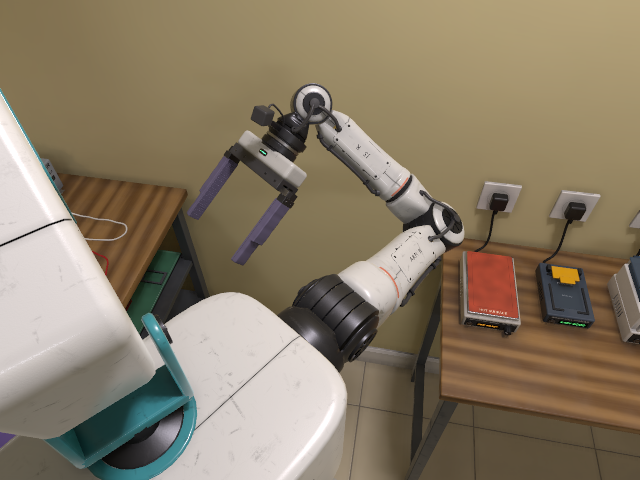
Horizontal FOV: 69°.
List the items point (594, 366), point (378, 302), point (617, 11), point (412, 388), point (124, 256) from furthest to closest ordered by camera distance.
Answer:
point (412, 388)
point (124, 256)
point (594, 366)
point (617, 11)
point (378, 302)

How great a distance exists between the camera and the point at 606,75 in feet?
2.805

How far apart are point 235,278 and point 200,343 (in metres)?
1.111

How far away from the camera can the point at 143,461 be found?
1.295 feet

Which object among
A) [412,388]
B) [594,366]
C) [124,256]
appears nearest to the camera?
[594,366]

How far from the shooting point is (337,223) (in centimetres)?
127.9

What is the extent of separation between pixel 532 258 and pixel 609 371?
1.025ft

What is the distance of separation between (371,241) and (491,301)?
0.389m

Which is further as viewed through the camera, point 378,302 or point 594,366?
point 594,366

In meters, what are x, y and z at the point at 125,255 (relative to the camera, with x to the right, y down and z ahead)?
(-0.469, 0.037, 1.122)

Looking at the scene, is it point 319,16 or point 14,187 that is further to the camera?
point 319,16

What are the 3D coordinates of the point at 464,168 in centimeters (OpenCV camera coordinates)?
(33.1, -16.4, 106.6)

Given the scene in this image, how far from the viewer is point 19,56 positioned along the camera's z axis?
42.05 inches

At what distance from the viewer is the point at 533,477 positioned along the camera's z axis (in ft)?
4.993

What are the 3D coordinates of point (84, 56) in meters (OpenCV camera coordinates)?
(-0.524, -0.409, 1.035)

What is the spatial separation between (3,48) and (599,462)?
209.0 centimetres

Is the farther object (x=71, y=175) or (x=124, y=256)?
(x=71, y=175)

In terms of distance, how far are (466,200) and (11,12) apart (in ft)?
3.591

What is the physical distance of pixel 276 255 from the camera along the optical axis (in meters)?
1.435

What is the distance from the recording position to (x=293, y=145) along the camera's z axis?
0.729m

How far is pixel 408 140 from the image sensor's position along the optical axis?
103.8 cm

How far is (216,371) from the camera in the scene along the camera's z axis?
0.451 meters

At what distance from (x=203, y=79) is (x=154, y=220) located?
0.391m
